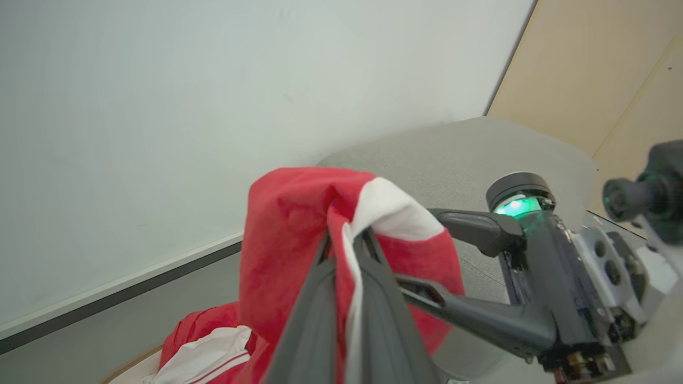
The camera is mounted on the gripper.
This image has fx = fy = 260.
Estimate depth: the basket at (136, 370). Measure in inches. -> 15.1 inches
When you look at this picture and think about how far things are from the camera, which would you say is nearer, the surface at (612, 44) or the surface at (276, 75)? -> The surface at (276, 75)
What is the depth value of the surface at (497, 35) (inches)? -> 47.3 inches
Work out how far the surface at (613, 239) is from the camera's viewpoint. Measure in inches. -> 5.0 inches
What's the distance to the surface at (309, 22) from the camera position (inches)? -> 22.3 inches
